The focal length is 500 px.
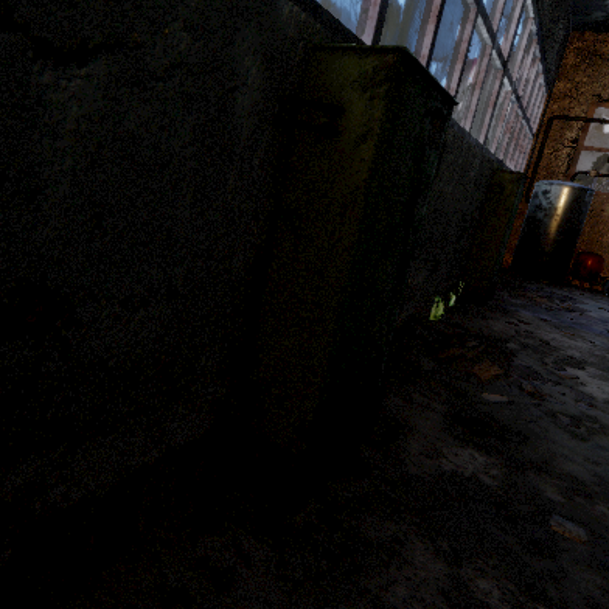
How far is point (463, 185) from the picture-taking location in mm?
7326

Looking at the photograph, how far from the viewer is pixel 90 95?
1405 mm

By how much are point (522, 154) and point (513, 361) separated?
8.93 meters

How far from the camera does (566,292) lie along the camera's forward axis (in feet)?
45.7

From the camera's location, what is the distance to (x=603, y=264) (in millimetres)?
15683

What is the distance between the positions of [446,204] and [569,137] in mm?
11102

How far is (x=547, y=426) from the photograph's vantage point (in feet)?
16.5

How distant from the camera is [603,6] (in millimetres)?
13011

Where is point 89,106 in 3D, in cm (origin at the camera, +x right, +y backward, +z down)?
(-67, -141, -61)

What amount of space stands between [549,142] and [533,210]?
2.35 metres

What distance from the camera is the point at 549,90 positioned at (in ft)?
47.9

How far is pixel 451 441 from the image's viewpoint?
4257mm

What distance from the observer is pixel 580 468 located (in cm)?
436

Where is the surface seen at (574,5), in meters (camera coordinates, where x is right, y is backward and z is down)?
(6.50, -13.12, -7.47)

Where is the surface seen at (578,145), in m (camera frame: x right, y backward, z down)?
(7.66, -15.46, -4.66)
